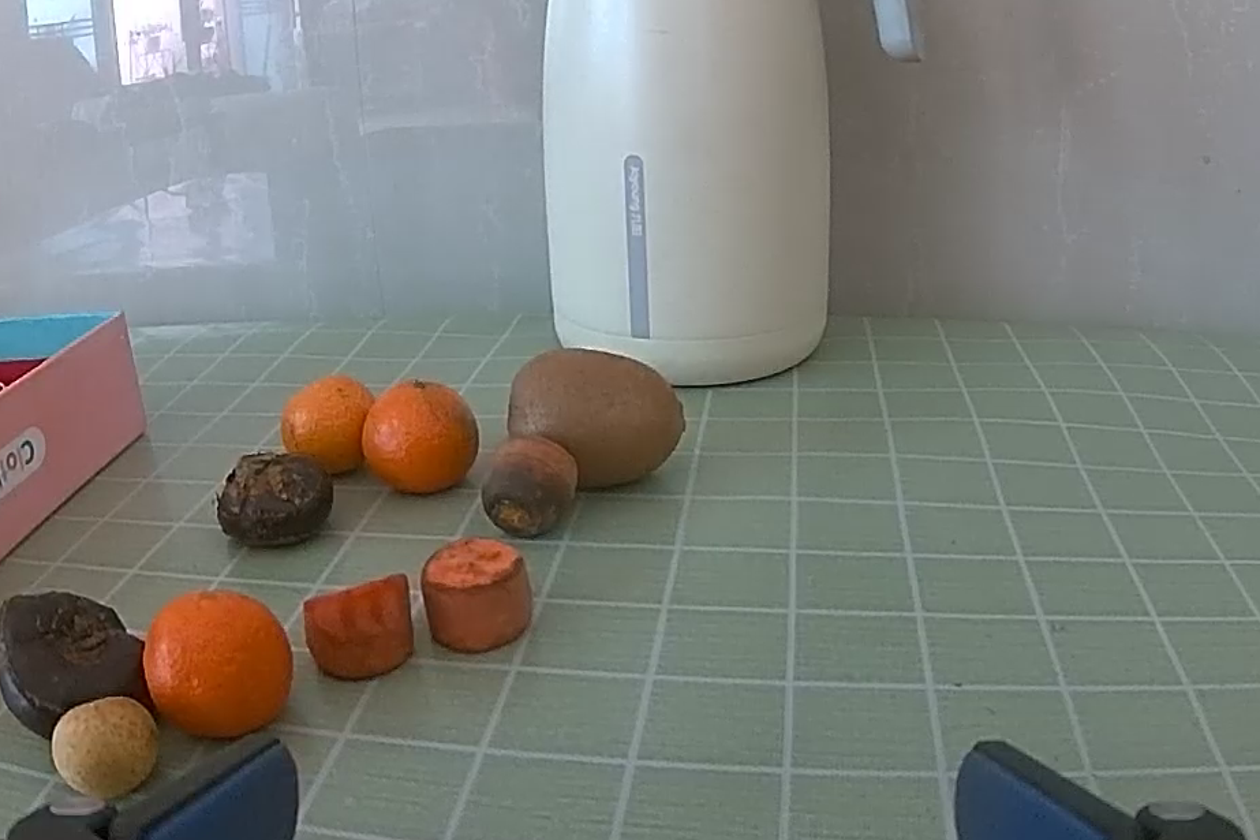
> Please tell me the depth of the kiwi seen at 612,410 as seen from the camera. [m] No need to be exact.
0.35 m, roughly.
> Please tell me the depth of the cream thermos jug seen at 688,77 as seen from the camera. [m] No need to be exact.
0.39 m, roughly.
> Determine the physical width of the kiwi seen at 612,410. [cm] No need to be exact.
About 4 cm.
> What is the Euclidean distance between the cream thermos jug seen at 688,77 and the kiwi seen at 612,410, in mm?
They're about 150 mm apart.
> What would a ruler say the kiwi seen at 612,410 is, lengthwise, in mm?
Looks like 59 mm.
